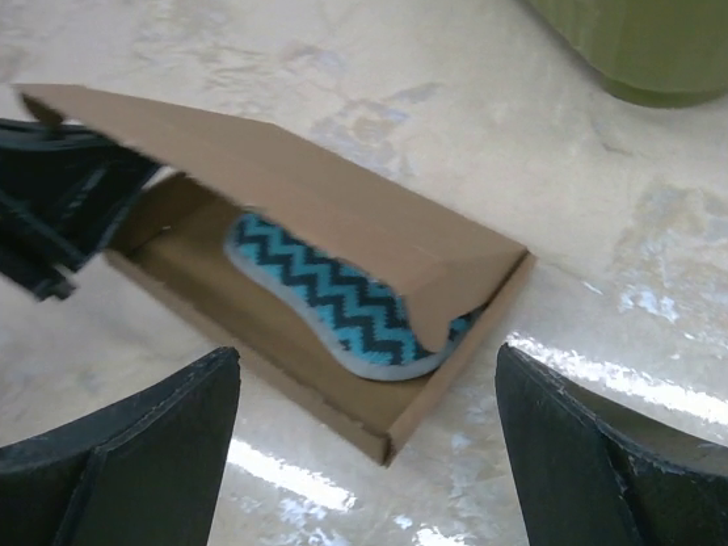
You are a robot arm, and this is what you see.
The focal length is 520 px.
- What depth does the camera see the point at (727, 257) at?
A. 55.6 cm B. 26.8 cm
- B.
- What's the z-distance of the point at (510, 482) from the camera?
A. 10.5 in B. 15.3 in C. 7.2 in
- A.
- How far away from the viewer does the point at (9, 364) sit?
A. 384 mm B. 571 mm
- A.
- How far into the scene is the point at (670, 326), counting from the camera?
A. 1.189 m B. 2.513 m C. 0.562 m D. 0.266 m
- D.
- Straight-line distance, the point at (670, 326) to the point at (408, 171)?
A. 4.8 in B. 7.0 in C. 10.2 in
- B.
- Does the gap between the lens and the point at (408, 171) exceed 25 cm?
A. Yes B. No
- A.
